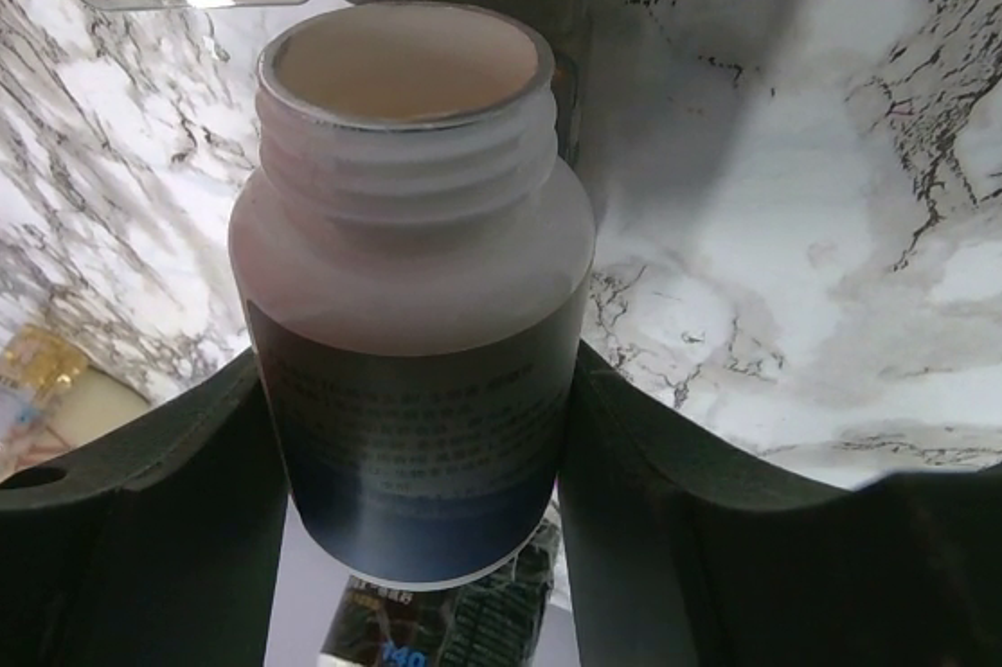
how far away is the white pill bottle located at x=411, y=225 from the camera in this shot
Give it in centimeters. About 7.8 cm from the camera.
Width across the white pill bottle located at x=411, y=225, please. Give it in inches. 1.8 in, roughly.
